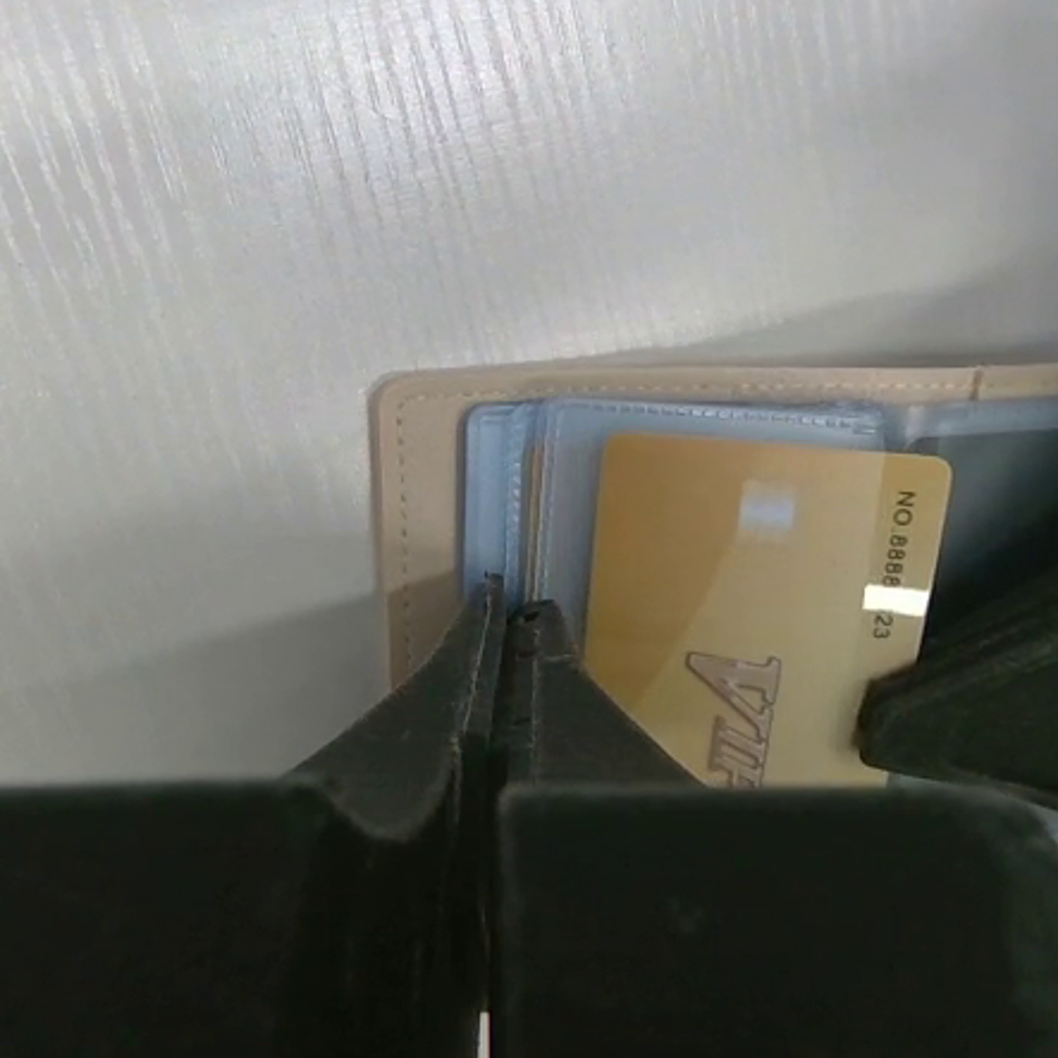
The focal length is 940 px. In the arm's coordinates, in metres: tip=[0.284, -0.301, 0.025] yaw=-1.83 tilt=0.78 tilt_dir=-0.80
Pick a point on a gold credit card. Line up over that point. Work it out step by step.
Gold credit card: at (763, 574)
Spot straight below the gripper: (502, 604)
Offset right in the picture ≈ 0.034 m
Offset up in the picture ≈ 0.008 m
Picture right, in the arm's axes = (cos(yaw), sin(yaw)) = (cos(-1.83), sin(-1.83)) = (-0.256, -0.967)
Picture up, in the arm's axes = (-sin(yaw), cos(yaw)) = (0.967, -0.256)
Move = offset right × picture right + offset up × picture up = 0.034 × (-0.256, -0.967) + 0.008 × (0.967, -0.256) = (-0.001, -0.035) m
New position = tip + move = (0.284, -0.301) + (-0.001, -0.035) = (0.283, -0.336) m
Distance to move = √((-0.001)² + (-0.035)²) = 0.035 m
Lined up before the move (within 0.02 m)? 0.035 ≥ 0.02, so no
